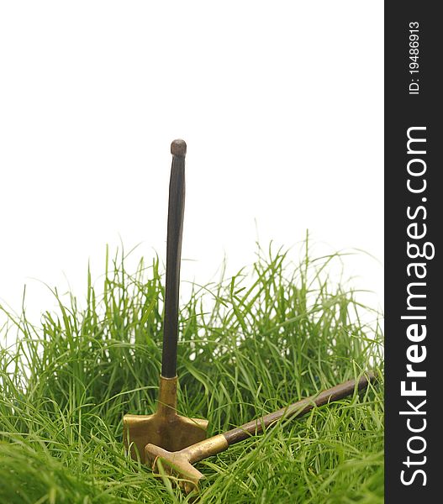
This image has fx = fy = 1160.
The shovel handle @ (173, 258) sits 82.3 cm from the camera.
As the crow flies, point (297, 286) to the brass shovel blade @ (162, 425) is 19.2 cm.
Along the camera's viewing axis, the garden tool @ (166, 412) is 84.1 cm out.
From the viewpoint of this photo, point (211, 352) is 91.6 cm away.
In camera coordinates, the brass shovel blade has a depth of 84.2 cm.
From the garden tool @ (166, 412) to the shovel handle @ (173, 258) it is 11.3 cm.
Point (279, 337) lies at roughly 93.9 cm from the camera.
